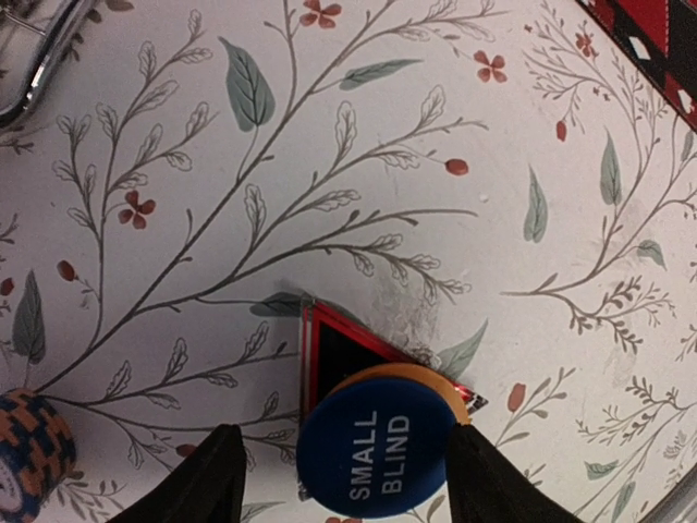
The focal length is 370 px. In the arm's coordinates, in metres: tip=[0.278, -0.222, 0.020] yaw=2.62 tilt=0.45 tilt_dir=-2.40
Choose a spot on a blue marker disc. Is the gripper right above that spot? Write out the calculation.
Blue marker disc: pixel (376, 445)
Spot straight below the gripper: (346, 444)
Error right in the picture ≈ 0.008 m
Error up in the picture ≈ 0.001 m
Picture right, in the arm's axes = (cos(yaw), sin(yaw)) = (cos(2.62), sin(2.62)) = (-0.867, 0.498)
Picture up, in the arm's axes = (-sin(yaw), cos(yaw)) = (-0.498, -0.867)
Move = error right · picture right + error up · picture up = 0.008 · (-0.867, 0.498) + 0.001 · (-0.498, -0.867) = (-0.007, 0.003) m
Target = tip + move = (0.278, -0.222) + (-0.007, 0.003) = (0.271, -0.219) m
Distance to move = √((-0.007)² + 0.003²) = 0.008 m
Lined up (within 0.02 m)? 0.008 < 0.02, so yes
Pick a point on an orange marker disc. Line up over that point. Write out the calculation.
Orange marker disc: pixel (423, 378)
Spot straight below the gripper: (346, 444)
Error right in the picture ≈ 0.021 m
Error up in the picture ≈ 0.018 m
Picture right, in the arm's axes = (cos(yaw), sin(yaw)) = (cos(2.62), sin(2.62)) = (-0.867, 0.498)
Picture up, in the arm's axes = (-sin(yaw), cos(yaw)) = (-0.498, -0.867)
Move = error right · picture right + error up · picture up = 0.021 · (-0.867, 0.498) + 0.018 · (-0.498, -0.867) = (-0.027, -0.005) m
Target = tip + move = (0.278, -0.222) + (-0.027, -0.005) = (0.251, -0.227) m
Distance to move = √((-0.027)² + (-0.005)²) = 0.027 m
Lined up before the move (within 0.02 m)? 0.027 ≥ 0.02, so no
